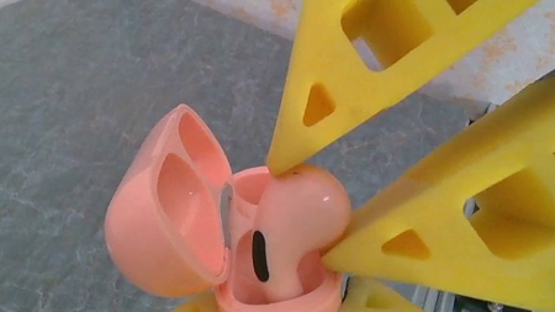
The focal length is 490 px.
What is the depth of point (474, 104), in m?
0.791
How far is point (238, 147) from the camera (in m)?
0.588
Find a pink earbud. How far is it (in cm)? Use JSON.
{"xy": [301, 216], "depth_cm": 7.4}
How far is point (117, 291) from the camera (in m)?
0.414
